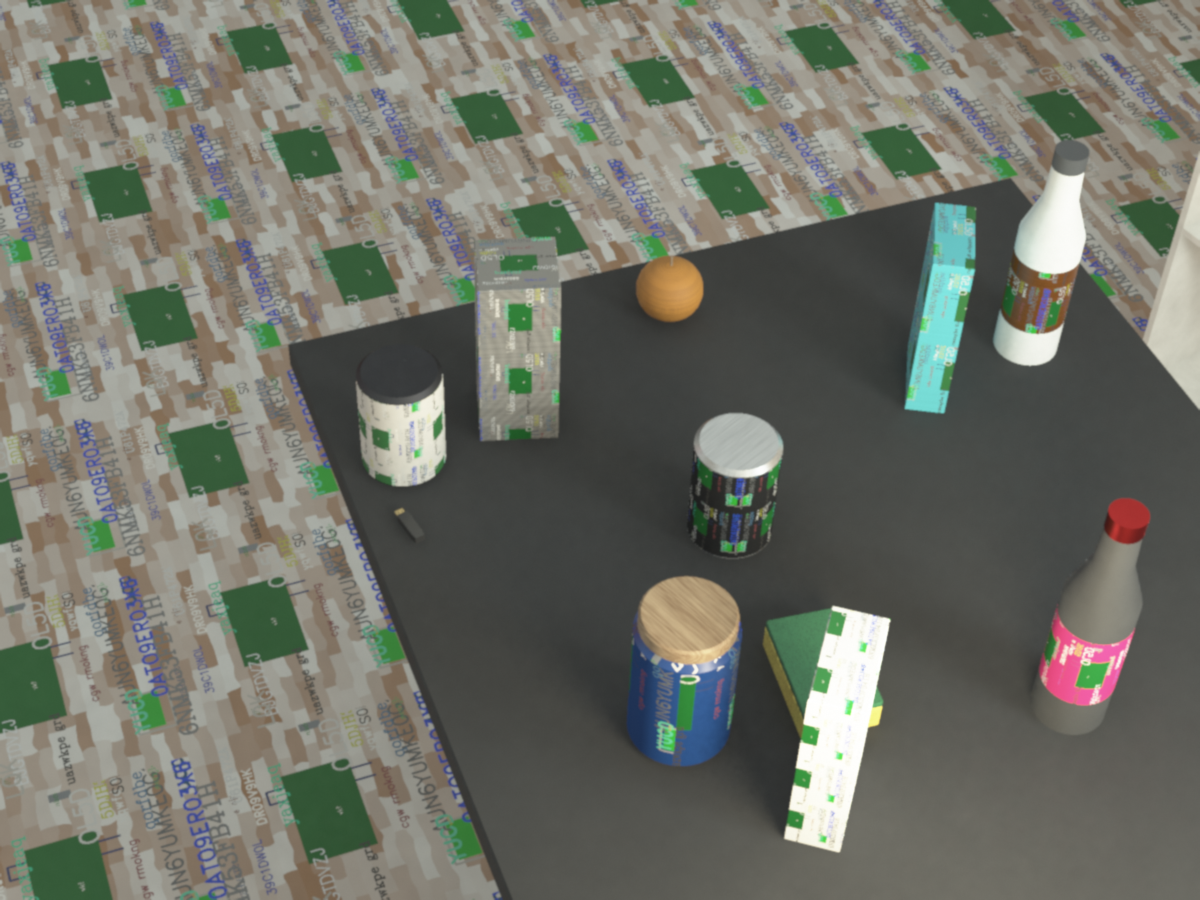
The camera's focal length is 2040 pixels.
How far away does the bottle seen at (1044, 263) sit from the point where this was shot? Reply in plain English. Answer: Somewhere near 1.83 metres.
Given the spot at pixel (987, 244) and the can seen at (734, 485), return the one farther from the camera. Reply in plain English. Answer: The spot at pixel (987, 244) is the more distant one.
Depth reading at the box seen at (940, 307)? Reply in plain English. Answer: It's roughly 1.78 metres from the lens.
